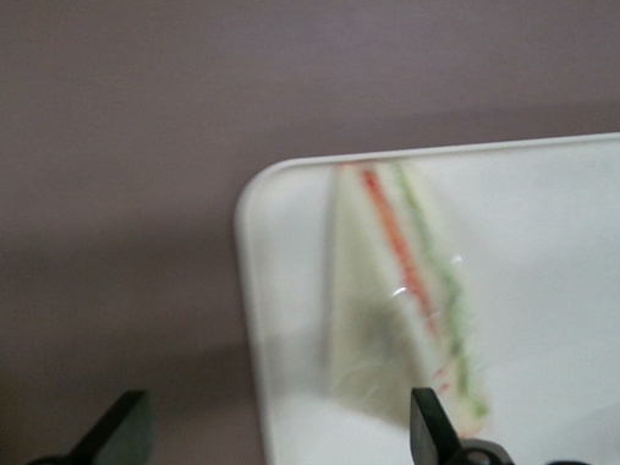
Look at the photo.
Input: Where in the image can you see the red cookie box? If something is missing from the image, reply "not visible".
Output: not visible
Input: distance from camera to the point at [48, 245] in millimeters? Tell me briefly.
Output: It's about 270 mm away.
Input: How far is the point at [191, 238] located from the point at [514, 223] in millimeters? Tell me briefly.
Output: Around 195 mm.
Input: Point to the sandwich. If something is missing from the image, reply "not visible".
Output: [402, 294]
